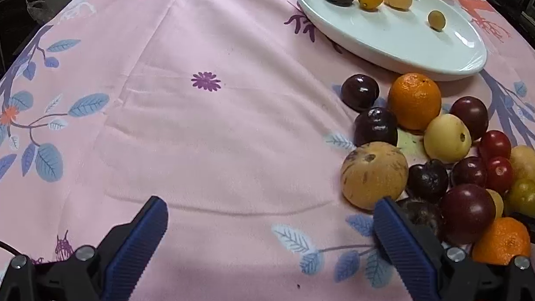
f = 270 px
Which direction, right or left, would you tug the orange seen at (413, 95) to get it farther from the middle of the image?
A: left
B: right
B
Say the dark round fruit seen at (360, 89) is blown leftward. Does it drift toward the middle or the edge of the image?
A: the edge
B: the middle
B
